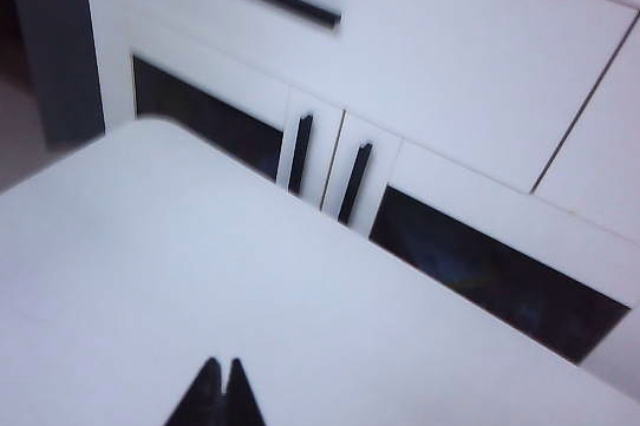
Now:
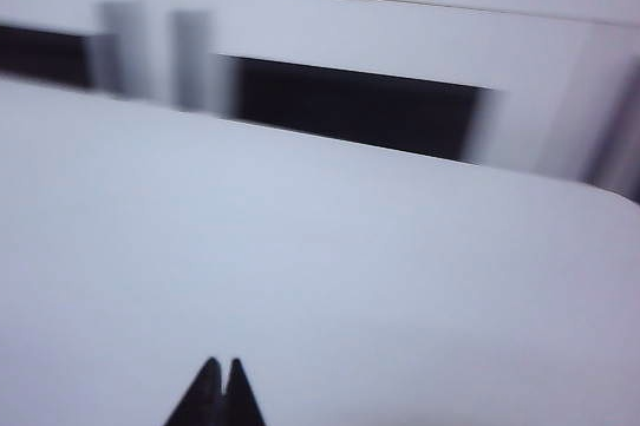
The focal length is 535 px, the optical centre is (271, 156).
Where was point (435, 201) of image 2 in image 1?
[541, 406]
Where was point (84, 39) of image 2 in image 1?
[275, 129]
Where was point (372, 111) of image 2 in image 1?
[510, 277]
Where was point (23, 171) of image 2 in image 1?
[210, 257]
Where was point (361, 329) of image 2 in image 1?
out of view
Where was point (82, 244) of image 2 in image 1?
[245, 352]
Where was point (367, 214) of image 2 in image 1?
[478, 401]
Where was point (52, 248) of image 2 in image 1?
[224, 349]
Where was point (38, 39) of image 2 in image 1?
[238, 114]
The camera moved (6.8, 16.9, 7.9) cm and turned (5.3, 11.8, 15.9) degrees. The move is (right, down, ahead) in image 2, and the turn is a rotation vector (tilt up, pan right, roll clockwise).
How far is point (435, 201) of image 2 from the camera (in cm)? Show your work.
Match in image 1: (541, 406)
Lens distortion: small
Without the rotation = (541, 406) rotated by (-5.3, -11.8, -15.9) degrees = (483, 376)
Shift in y = 376 - 201 = 175 px
Pixels from centre = 376 - 156 = 220 px
Depth = (focal length × move down - pixels from centre × move ahead) / shift = (535 × 16.9 - 220 × 7.9) / 175 = (9041.5 - 1738) / 175 = 7303.5 / 175 = 41.7 cm
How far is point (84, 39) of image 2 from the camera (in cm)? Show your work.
Match in image 1: (275, 129)
Lens distortion: small
Without the rotation = (275, 129) rotated by (-5.3, -11.8, -15.9) degrees = (164, 193)
Shift in y = 193 - 39 = 154 px
Pixels from centre = 193 - 156 = 37 px
Depth = (focal length × move down - pixels from centre × move ahead) / shift = (535 × 16.9 - 37 × 7.9) / 154 = (9041.5 - 292.3) / 154 = 8749.2 / 154 = 56.8 cm
